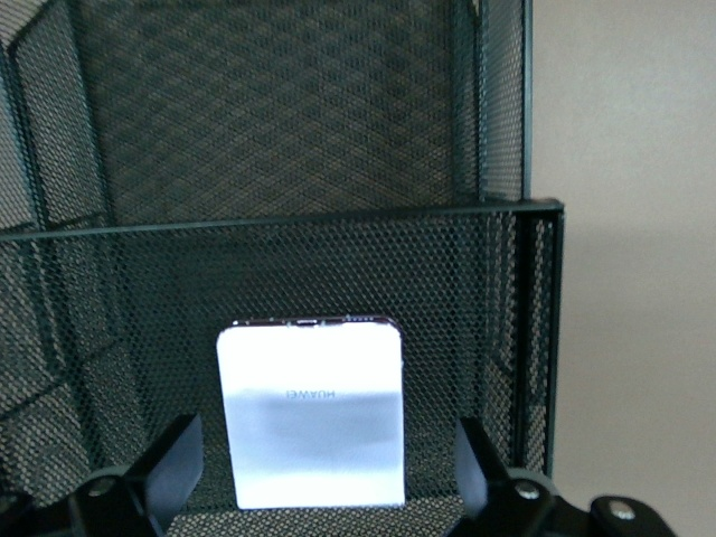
Tell me how much farther the gripper must advance to line up with the phone at (311,415). Give it in centimetres.
around 1.5 centimeters
How far does the phone at (311,415) sit to either side of the jaws? Give it in centimetres.
left: 0.9 centimeters
